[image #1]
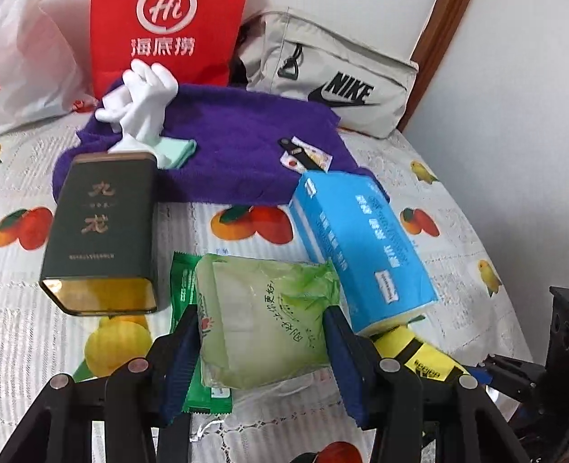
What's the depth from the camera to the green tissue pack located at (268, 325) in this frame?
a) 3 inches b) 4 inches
b)
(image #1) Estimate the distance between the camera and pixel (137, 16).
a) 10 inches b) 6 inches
a)
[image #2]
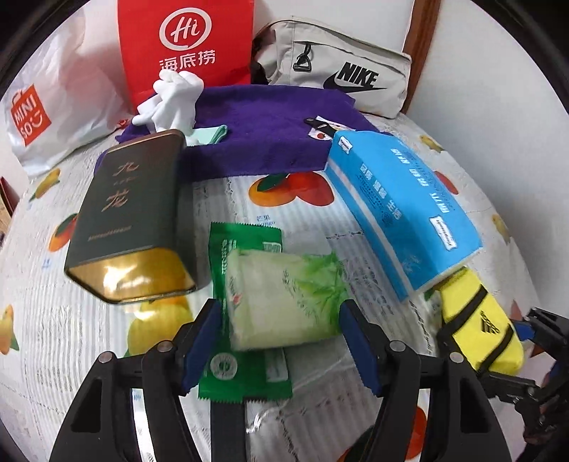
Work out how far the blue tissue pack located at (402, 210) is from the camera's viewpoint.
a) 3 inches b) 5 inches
b)
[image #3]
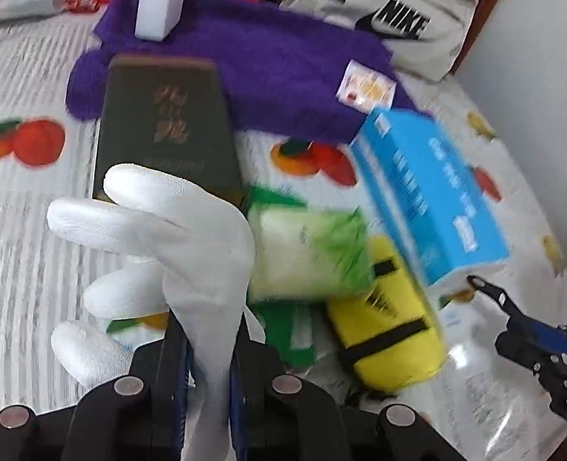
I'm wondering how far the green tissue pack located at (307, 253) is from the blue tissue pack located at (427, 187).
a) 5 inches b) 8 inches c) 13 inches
a)
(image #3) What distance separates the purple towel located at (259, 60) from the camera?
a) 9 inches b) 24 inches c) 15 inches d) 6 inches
c)
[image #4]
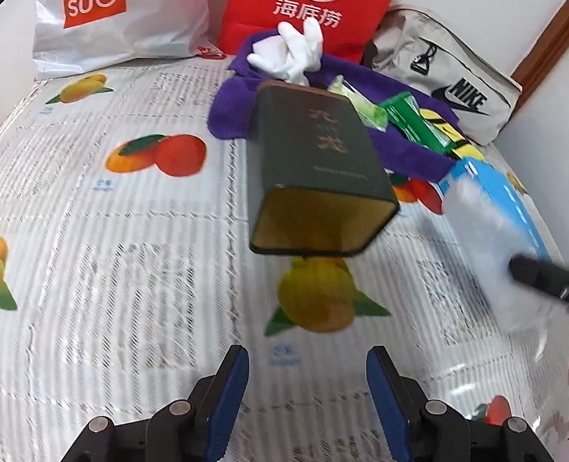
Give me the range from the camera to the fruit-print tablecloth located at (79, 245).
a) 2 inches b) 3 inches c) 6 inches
c)
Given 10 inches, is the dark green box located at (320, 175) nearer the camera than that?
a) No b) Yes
b)
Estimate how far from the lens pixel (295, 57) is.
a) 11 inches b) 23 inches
a)
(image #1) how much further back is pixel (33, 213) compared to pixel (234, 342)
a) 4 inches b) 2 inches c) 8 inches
a)
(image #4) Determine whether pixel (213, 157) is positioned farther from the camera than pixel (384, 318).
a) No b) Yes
b)
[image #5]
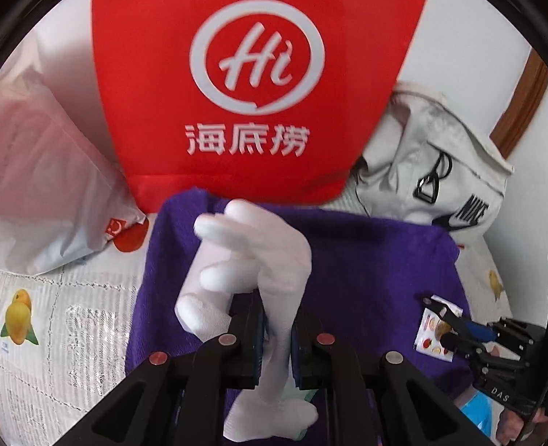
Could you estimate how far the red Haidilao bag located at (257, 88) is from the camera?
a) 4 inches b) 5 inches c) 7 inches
b)
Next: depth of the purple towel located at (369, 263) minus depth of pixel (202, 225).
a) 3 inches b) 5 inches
b)
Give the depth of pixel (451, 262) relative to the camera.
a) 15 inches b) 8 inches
b)
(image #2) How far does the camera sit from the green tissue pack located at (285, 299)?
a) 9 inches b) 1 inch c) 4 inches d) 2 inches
c)
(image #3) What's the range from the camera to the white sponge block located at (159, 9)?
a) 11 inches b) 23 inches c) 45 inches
a)
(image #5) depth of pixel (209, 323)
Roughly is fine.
4 inches.
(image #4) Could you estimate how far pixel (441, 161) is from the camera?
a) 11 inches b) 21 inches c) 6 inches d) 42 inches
a)
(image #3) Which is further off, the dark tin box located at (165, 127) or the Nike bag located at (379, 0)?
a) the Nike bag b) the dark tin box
a)
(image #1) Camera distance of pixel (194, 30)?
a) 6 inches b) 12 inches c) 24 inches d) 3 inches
b)
